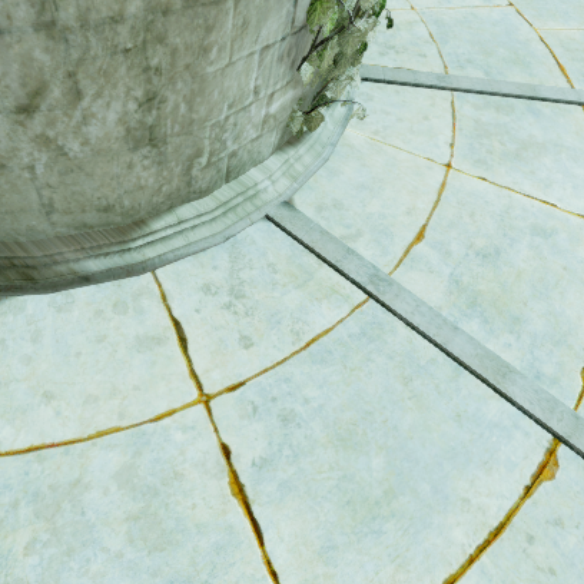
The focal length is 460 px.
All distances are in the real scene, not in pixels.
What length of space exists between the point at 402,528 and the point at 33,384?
89.5 inches

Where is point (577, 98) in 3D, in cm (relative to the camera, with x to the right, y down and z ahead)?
(299, -209, 510)

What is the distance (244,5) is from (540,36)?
5.04 meters

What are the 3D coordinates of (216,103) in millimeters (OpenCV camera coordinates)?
(-456, -1132, 2611)

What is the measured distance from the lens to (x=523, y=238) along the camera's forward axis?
4.01m

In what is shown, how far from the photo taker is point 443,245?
3.81 metres

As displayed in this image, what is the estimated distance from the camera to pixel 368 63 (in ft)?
15.8

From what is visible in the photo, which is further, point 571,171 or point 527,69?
point 527,69

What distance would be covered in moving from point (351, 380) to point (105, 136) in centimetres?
212

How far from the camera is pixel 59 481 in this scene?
2.47 m

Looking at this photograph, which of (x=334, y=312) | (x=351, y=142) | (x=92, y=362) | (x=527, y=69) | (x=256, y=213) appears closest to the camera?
(x=92, y=362)

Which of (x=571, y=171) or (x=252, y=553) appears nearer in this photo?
(x=252, y=553)

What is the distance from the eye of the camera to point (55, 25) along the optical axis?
1.73m

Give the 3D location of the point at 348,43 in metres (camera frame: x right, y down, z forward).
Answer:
(0.38, -1.73, 3.09)

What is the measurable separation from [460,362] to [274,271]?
1.39 m

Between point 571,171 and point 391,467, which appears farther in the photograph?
point 571,171

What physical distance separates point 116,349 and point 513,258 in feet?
10.2

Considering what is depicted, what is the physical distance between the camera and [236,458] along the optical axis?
108 inches

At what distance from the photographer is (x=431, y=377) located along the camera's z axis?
10.6 feet

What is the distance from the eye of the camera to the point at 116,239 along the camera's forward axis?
3011 millimetres

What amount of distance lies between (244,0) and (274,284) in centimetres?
182

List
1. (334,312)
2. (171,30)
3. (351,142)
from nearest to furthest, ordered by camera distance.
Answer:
(171,30) < (334,312) < (351,142)

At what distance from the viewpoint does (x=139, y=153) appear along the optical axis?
2.59 metres
